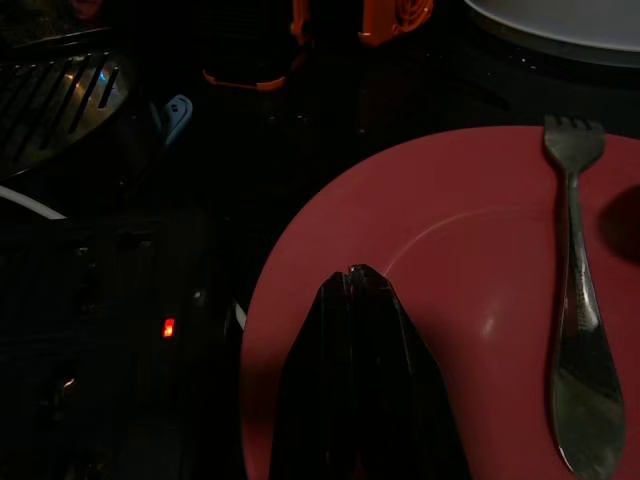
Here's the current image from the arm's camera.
Operator: distance from camera to the fork at (579, 331)?
Robot: 12.8cm
Operator: Need to know the nearer one: the point at (485, 388) or the point at (107, 112).
Robot: the point at (485, 388)
Operator: Is it the case that the point at (527, 70) lies farther from the camera than the point at (26, 375)?
Robot: yes
Operator: Along the viewing direction, how far away is the point at (561, 131)?
Robot: 17.4cm
Operator: 30cm: is the point at (611, 166) farther than that from the camera?
Robot: no
Operator: Please estimate how far the fork at (579, 331) lies from the point at (561, 131).
Robot: 9.1cm
Operator: What depth does the camera see the point at (150, 353) at?
Robot: 11.4cm
